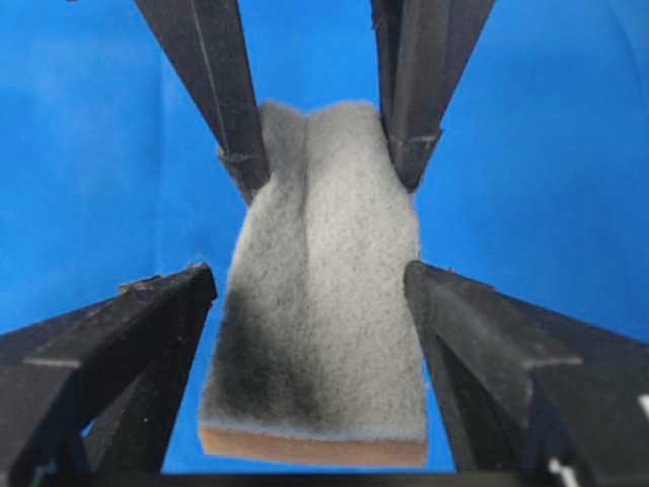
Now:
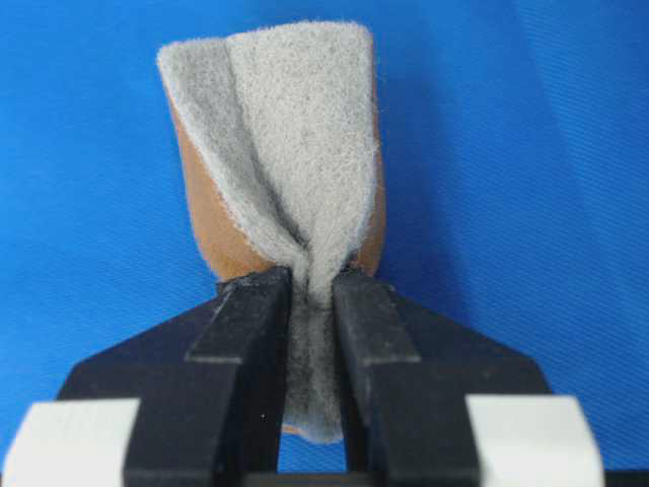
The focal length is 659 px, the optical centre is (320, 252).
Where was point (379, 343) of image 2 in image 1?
on the gripper
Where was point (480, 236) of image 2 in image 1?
out of view
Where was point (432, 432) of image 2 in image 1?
on the gripper
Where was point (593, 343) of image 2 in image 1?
out of view
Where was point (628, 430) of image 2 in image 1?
out of view
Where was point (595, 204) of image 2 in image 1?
out of view
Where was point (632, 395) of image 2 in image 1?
out of view
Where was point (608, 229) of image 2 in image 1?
out of view
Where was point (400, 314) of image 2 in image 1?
on the gripper
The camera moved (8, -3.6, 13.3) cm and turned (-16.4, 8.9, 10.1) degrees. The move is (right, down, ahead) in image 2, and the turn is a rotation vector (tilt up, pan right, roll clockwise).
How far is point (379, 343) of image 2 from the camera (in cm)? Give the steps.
Match in image 1: it moves with the camera, so can't triangulate
Depth ≈ 9.1 cm
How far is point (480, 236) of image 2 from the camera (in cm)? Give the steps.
Match in image 1: out of view, so can't triangulate
Depth ≈ 19.3 cm
